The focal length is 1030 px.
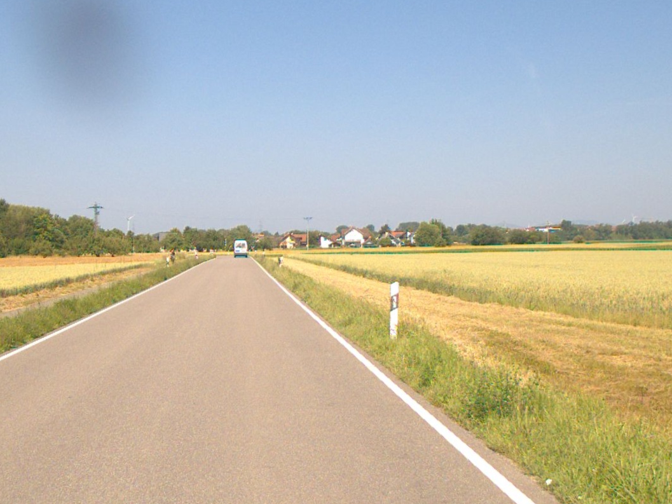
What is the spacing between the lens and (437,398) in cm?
1075

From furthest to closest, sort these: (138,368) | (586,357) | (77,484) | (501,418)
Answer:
(586,357) → (138,368) → (501,418) → (77,484)

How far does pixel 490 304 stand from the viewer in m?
35.8

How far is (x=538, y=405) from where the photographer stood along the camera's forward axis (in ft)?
29.4

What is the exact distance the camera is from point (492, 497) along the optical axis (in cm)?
666

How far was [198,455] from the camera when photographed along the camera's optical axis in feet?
25.3

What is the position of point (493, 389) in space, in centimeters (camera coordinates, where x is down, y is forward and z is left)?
(120, 949, -143)

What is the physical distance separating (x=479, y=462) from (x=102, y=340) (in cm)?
1180

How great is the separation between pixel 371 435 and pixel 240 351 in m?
7.15

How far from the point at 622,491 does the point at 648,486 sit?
0.26 metres

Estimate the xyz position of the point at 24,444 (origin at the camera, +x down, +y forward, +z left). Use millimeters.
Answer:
(1496, 8246, 2542)

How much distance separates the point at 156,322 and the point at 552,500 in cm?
1663

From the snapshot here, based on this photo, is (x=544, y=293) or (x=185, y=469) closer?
(x=185, y=469)

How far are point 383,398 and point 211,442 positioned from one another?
311 centimetres

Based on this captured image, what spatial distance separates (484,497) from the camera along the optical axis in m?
6.54

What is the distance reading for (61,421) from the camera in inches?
368

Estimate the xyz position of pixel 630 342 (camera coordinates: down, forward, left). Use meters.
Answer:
(1.85, 22.47, -6.31)

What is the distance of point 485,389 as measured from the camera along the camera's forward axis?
9271 mm

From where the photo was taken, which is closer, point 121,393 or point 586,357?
point 121,393

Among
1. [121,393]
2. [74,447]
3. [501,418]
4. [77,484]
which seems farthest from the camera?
[121,393]

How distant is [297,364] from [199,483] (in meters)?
7.08

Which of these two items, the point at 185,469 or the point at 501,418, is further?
the point at 501,418

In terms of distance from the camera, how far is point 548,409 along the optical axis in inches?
348
